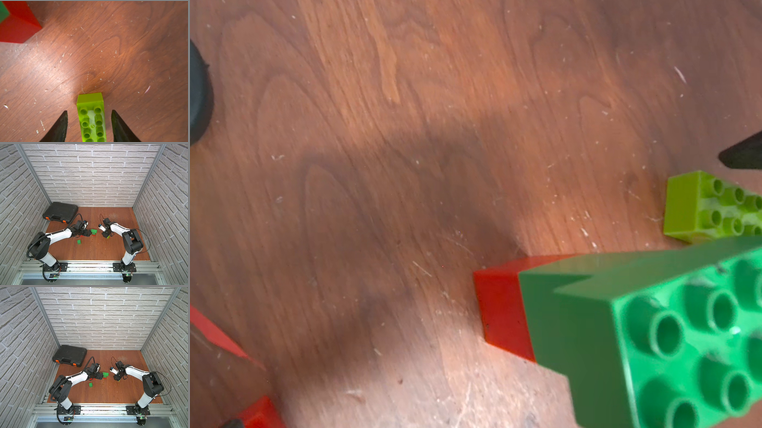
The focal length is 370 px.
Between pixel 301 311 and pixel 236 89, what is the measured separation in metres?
0.09

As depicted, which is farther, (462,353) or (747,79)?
(747,79)

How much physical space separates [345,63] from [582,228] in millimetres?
138

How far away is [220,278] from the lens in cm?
12.5

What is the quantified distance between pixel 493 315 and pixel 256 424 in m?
0.09

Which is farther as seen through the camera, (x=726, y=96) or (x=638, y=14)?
(x=726, y=96)

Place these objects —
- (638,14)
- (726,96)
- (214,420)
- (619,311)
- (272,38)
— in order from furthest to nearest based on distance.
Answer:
(726,96)
(638,14)
(272,38)
(214,420)
(619,311)

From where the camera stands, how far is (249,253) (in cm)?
13.1

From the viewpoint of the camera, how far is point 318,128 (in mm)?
147

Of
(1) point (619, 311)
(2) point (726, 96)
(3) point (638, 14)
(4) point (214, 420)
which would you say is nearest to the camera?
(1) point (619, 311)

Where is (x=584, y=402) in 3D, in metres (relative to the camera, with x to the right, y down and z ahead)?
(0.024, 0.041, 0.088)

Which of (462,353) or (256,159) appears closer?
(256,159)

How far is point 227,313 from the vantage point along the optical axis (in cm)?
12.5

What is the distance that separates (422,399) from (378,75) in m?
0.13

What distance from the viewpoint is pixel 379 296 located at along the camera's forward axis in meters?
0.15

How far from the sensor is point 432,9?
176mm

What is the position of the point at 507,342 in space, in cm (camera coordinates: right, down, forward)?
(1.2, 4.9, 15.1)

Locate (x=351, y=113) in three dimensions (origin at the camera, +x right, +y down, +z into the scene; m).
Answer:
(-0.054, -0.040, 0.154)

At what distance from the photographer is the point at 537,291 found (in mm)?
125

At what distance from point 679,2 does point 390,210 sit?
0.22m

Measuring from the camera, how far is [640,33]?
0.23 meters

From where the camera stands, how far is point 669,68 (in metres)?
0.24
